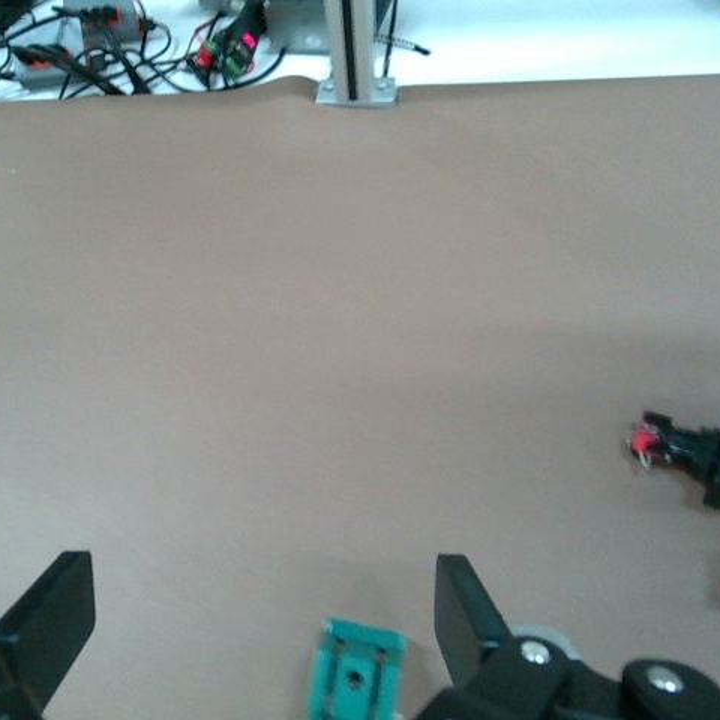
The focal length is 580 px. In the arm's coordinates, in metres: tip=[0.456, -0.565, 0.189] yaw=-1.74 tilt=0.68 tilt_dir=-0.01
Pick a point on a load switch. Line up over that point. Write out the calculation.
Load switch: pixel (356, 675)
Where the gripper would land: (321, 653)
Gap right in the image ≈ 0.017 m
Gap up in the image ≈ -0.010 m
Image right, in the arm's axes = (cos(yaw), sin(yaw)) = (cos(-1.74), sin(-1.74)) = (-0.168, -0.986)
Image up, in the arm's axes = (-sin(yaw), cos(yaw)) = (0.986, -0.168)
Move = gap right · image right + gap up · image up = 0.017 · (-0.168, -0.986) + (-0.010) · (0.986, -0.168) = (-0.013, -0.015) m
Target = tip + move = (0.456, -0.565) + (-0.013, -0.015) = (0.443, -0.580) m
Distance to move = √((-0.013)² + (-0.015)²) = 0.01985 m
Already lined up (within 0.02 m)? 0.01985 < 0.02, so yes
